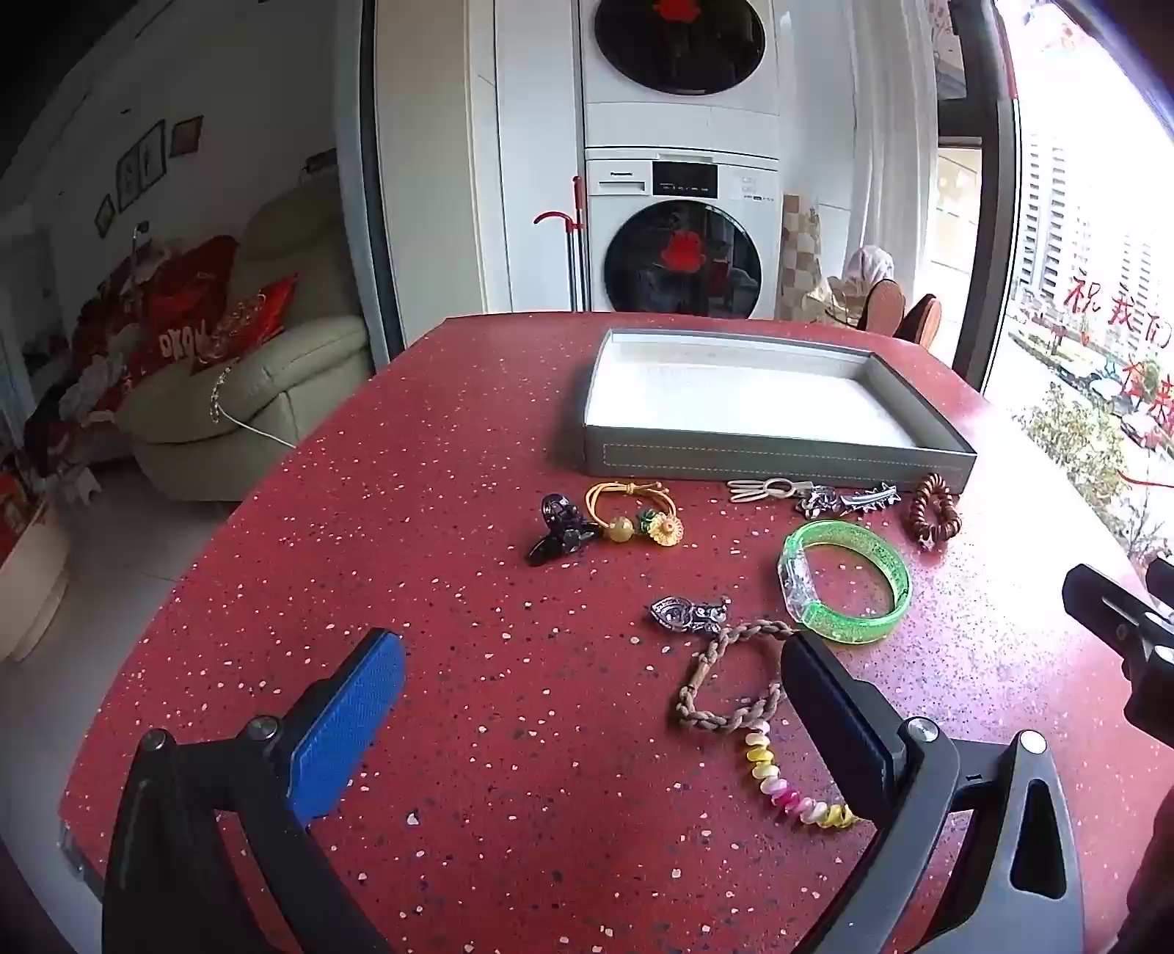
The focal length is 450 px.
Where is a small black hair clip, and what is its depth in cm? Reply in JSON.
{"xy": [569, 534], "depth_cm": 22.8}
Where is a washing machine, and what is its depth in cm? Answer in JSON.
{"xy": [682, 233], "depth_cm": 118.0}
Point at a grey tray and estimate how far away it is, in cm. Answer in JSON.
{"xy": [703, 405], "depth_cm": 36.3}
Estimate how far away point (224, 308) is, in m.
1.267
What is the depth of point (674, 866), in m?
0.114
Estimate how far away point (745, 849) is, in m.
0.116
